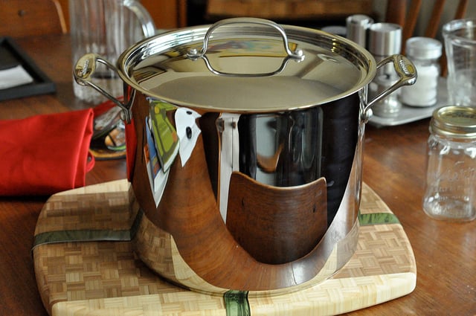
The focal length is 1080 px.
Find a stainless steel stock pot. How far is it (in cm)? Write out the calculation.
Pixel: (247, 152)
Edges: (241, 18), (247, 288)
Size in the image = sqrt((247 - 241)**2 + (288 - 18)**2) = 270 px
Real size ~ 26.5 cm
Depth = focal length * real size / size in the image = 1080 * 26.5 / 270 = 106.0 cm
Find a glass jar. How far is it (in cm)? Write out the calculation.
Pixel: (424, 71)
Edges: (419, 105), (426, 37)
Size in the image = sqrt((426 - 419)**2 + (105 - 37)**2) = 68 px
Real size ~ 9.3 cm
Depth = focal length * real size / size in the image = 1080 * 9.3 / 68 = 147.7 cm
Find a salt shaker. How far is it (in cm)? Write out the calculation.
Pixel: (386, 73)
Edges: (384, 23), (385, 117)
Size in the image = sqrt((385 - 384)**2 + (117 - 23)**2) = 94 px
Real size ~ 12.6 cm
Depth = focal length * real size / size in the image = 1080 * 12.6 / 94 = 144.8 cm
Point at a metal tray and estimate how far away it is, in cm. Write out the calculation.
Pixel: (413, 110)
Edges: (375, 126), (447, 94)
Size in the image = sqrt((447 - 375)**2 + (126 - 94)**2) = 79 px
Real size ~ 10.6 cm
Depth = focal length * real size / size in the image = 1080 * 10.6 / 79 = 144.9 cm
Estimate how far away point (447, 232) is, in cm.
122.2
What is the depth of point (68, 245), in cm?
116.9
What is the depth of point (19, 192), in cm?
128.1
